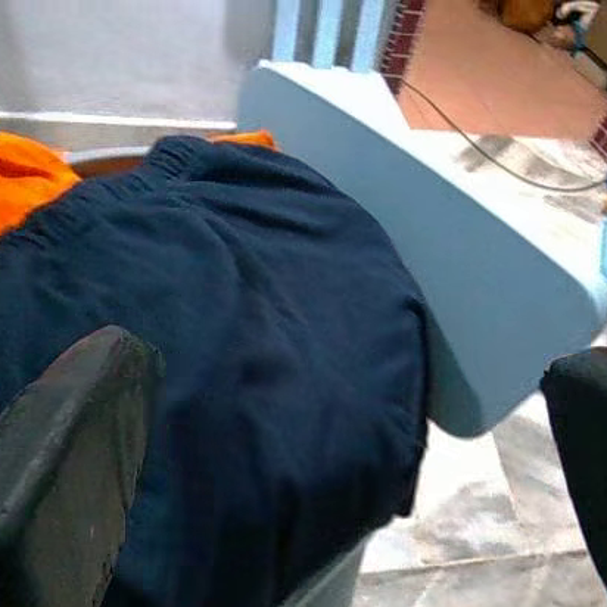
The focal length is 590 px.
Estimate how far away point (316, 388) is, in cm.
34.8
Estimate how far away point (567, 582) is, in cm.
95.9
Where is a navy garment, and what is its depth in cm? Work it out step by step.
Location: (276, 301)
Edges: (45, 207), (333, 555)
Apparent size = sqrt((333 - 45)^2 + (555 - 207)^2) = 452 px
Actual size ≈ 28.8 cm
Distance = focal length * actual size / apparent size = 590 * 28.8 / 452 = 37.6 cm
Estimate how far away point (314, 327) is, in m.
0.383
